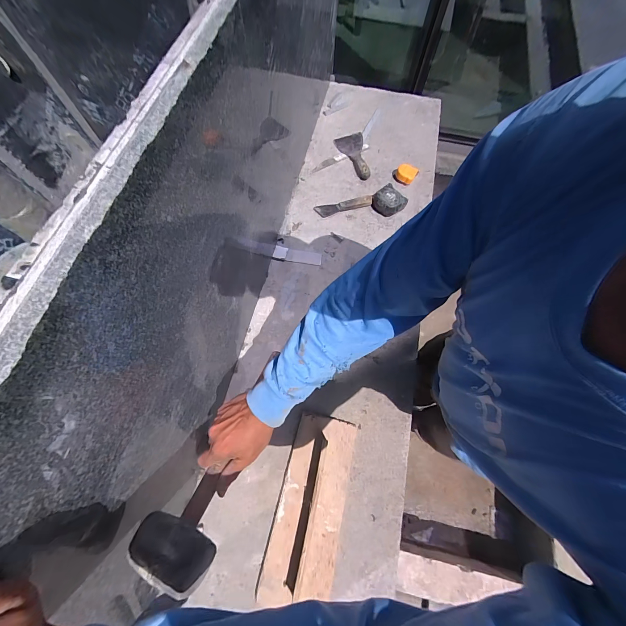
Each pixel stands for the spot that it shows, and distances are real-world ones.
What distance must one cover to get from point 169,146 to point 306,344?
273 mm

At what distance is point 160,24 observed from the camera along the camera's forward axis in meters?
0.993

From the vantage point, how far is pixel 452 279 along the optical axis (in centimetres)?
29.4

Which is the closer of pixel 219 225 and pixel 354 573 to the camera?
pixel 219 225

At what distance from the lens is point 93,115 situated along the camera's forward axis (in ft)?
4.643

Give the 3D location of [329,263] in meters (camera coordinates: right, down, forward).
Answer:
(0.047, -0.138, 0.803)

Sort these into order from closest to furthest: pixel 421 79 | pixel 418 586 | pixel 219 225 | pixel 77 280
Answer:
1. pixel 77 280
2. pixel 219 225
3. pixel 418 586
4. pixel 421 79

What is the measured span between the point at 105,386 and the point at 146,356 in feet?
0.193

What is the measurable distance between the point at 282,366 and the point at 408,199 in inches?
27.53

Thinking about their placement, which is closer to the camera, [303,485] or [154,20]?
[303,485]

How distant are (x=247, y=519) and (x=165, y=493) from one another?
0.167 meters

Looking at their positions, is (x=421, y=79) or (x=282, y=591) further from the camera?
(x=421, y=79)

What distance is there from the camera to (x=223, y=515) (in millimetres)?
567

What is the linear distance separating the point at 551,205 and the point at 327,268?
61.5 cm

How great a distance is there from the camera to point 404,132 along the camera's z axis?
40.09 inches

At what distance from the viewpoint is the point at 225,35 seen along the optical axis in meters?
0.346

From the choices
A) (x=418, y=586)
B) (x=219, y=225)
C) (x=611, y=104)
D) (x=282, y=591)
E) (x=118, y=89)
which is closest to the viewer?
(x=611, y=104)

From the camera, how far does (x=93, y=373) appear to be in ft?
0.845

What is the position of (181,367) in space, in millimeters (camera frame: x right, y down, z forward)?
(-190, 79, 419)

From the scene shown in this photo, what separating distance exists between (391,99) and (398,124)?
145 millimetres

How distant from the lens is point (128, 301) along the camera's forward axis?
11.07 inches

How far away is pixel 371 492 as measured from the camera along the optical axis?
601mm

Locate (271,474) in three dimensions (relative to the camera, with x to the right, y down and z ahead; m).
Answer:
(-0.088, 0.339, 0.607)
